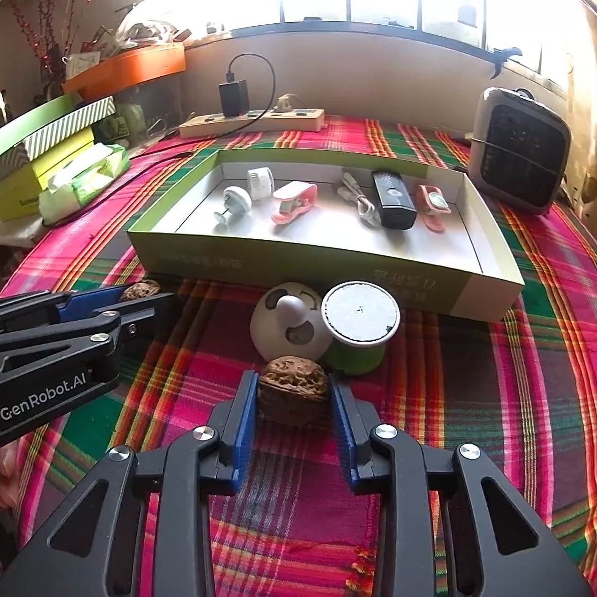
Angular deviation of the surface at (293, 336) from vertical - 69 degrees
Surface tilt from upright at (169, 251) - 0 degrees
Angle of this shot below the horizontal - 49 degrees
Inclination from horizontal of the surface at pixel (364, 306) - 2 degrees
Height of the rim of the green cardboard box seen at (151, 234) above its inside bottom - 3.6 centimeters
